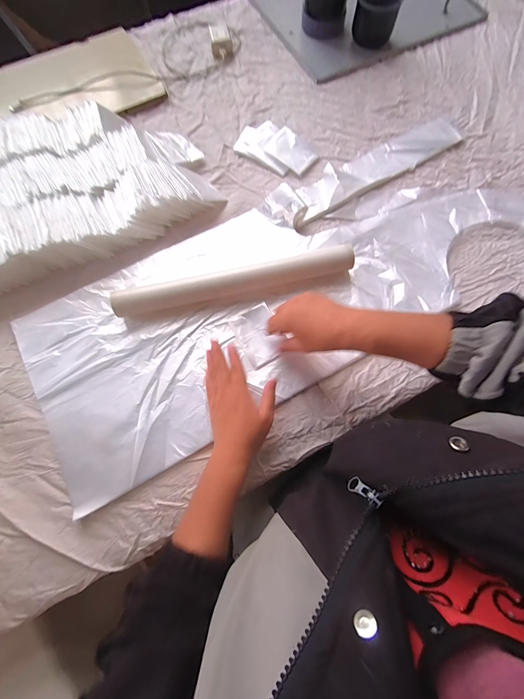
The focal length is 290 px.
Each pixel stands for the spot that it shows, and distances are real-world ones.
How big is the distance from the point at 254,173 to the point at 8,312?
47.0 cm

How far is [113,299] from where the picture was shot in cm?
41.2

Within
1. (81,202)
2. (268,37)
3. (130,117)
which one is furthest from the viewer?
(268,37)

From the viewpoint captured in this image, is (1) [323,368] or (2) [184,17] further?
(2) [184,17]

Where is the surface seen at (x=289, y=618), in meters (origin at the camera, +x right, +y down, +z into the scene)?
(0.017, 0.170, 0.184)

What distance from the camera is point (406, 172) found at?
52.4cm

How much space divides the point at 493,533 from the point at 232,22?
0.987 meters

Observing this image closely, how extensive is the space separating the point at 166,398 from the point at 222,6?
0.907 metres

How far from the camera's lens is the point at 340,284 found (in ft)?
1.505

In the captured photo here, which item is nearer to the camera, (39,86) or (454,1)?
(39,86)

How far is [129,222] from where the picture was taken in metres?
0.454

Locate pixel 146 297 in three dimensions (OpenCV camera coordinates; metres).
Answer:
(-0.171, -0.077, 0.428)

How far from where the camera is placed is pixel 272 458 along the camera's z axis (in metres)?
0.395

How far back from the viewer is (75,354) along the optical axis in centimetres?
42.2

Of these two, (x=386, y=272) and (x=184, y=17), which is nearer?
(x=386, y=272)

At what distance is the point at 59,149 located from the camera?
48.0cm

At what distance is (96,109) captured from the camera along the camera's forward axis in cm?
51.3

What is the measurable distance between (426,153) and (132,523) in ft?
2.466

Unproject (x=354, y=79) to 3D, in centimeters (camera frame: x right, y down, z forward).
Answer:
(19.0, -55.2, 59.6)

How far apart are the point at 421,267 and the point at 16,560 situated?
0.689 meters

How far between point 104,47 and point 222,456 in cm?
86.1

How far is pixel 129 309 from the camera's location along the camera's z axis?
1.394 ft

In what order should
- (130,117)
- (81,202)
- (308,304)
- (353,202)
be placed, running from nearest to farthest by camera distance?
(308,304)
(81,202)
(353,202)
(130,117)
